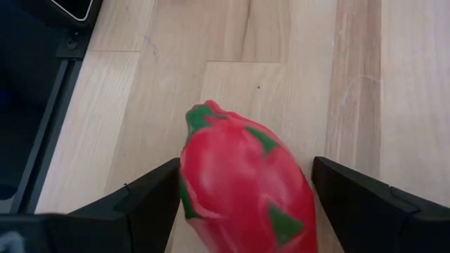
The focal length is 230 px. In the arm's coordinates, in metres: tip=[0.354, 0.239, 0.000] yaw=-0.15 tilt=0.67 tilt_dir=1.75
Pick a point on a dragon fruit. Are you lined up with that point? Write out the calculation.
Dragon fruit: pixel (242, 190)
Where the gripper would land if lowered straight down: (247, 166)
Gap right in the image ≈ 0.005 m (measured parallel to the ground, though from here the point appears left of the landing spot)
Gap up in the image ≈ -0.010 m
Image right, in the arm's axes = (cos(yaw), sin(yaw)) = (cos(-0.15), sin(-0.15)) = (0.989, -0.149)
Image up, in the arm's axes = (-sin(yaw), cos(yaw)) = (0.149, 0.989)
Move = gap right × image right + gap up × image up = 0.005 × (0.989, -0.149) + (-0.010) × (0.149, 0.989) = (0.003, -0.011) m
Goal = tip + move = (0.354, 0.239) + (0.003, -0.011) = (0.357, 0.228) m
Length of the move = √(0.003² + (-0.011)²) = 0.011 m
Lined up (within 0.02 m)? 0.011 < 0.02, so yes
